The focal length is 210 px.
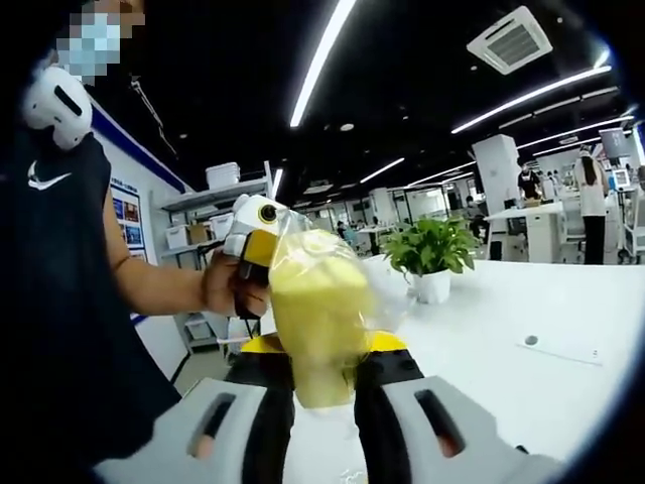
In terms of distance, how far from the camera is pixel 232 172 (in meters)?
2.381

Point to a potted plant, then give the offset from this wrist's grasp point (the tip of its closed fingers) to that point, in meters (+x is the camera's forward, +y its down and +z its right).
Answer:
(435, 255), offset (0.514, 0.003, 0.363)

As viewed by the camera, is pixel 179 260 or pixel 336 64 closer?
pixel 336 64

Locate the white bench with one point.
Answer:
(524,348)

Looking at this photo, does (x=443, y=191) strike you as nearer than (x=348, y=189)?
Yes

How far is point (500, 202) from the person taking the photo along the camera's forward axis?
361.7cm

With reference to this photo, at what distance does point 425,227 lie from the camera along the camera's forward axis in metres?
0.678

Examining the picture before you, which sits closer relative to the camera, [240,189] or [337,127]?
[240,189]

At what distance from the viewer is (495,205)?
3.777m

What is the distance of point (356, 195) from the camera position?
5942 mm

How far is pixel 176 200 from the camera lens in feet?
6.758

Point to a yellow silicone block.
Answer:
(317, 318)

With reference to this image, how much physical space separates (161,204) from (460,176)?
21.305 feet

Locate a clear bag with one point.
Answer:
(375, 292)

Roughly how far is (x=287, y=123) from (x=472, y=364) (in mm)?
3421

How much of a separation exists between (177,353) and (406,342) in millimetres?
2452

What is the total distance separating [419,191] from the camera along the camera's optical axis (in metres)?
5.281

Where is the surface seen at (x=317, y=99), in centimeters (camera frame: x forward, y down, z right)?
(243.2, -187.6, -8.3)

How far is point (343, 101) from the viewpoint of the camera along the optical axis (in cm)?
254.3

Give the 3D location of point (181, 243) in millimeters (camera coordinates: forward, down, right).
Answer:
(2057, 60, -1636)

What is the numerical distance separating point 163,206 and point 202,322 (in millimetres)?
1488
